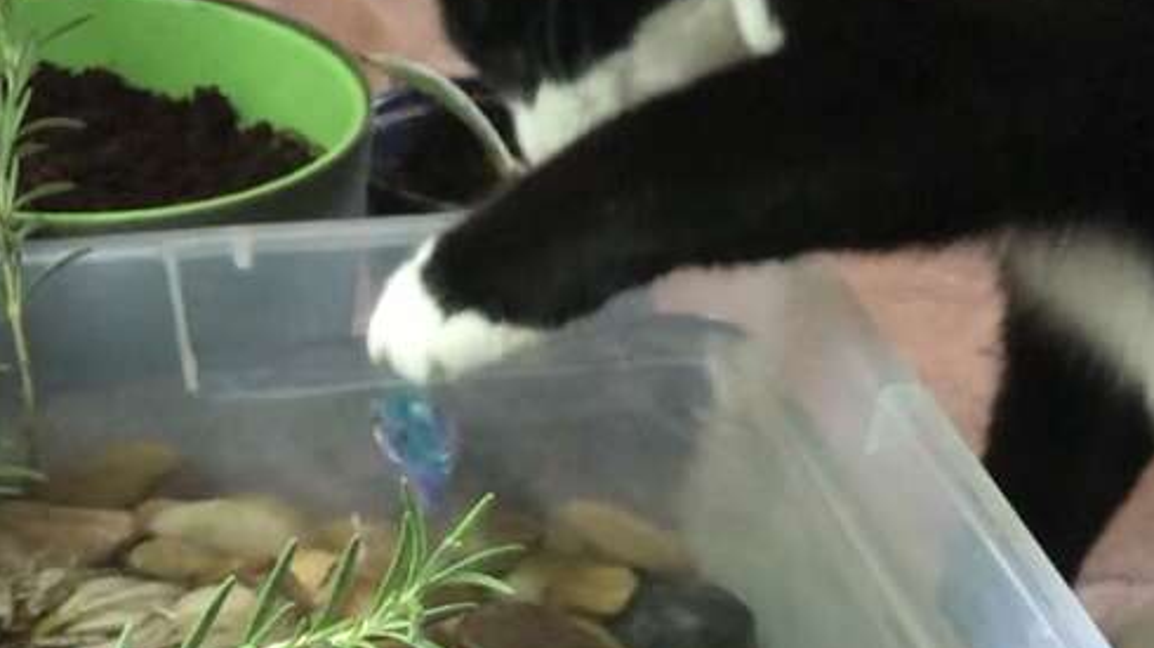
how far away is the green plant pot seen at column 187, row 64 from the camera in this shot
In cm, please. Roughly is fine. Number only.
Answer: 102
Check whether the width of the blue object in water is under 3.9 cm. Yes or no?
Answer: yes
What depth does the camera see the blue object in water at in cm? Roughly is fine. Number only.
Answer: 89
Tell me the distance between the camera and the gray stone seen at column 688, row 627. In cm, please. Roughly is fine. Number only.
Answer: 85
